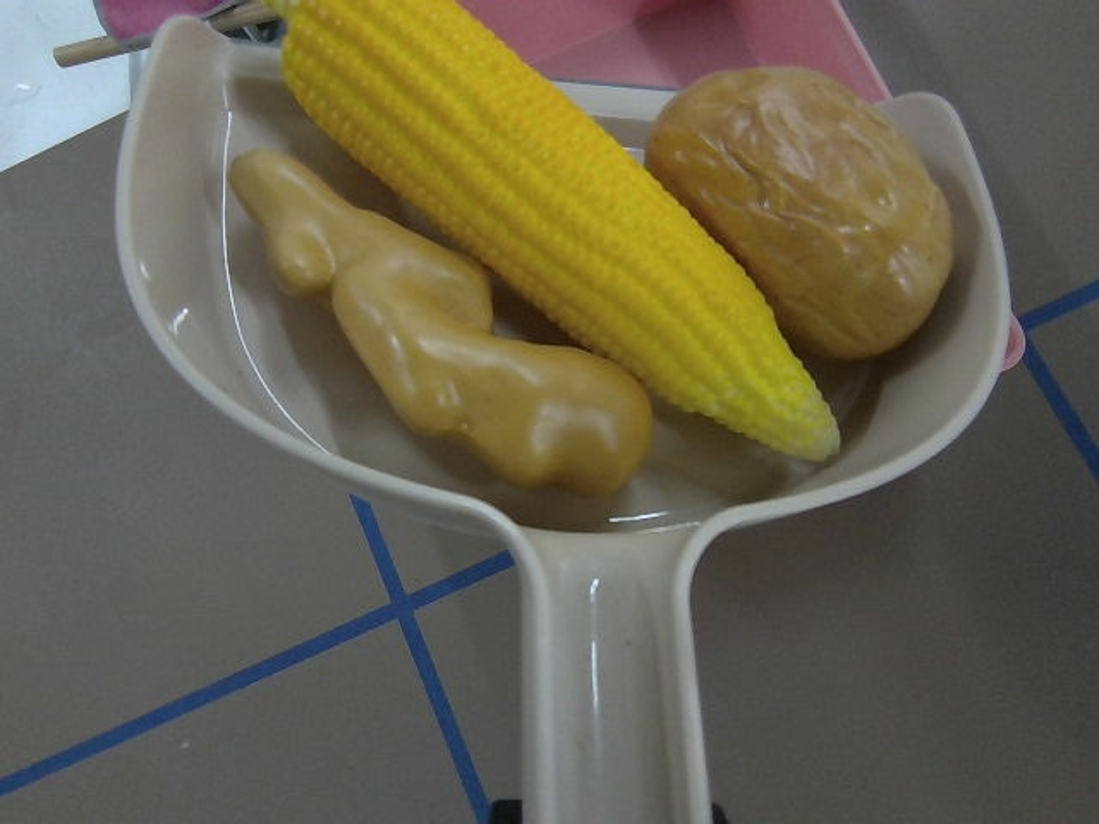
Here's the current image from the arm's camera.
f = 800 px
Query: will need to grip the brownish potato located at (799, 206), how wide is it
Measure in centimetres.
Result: 5.1 cm.
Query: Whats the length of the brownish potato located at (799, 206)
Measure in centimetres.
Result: 7.8 cm.
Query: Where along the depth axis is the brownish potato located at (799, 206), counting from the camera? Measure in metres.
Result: 0.182 m.
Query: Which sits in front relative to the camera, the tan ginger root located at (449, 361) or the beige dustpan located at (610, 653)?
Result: The beige dustpan.
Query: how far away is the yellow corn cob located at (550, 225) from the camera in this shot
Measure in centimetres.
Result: 18.0 cm.
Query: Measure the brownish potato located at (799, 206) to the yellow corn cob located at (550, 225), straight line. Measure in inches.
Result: 2.2 in.
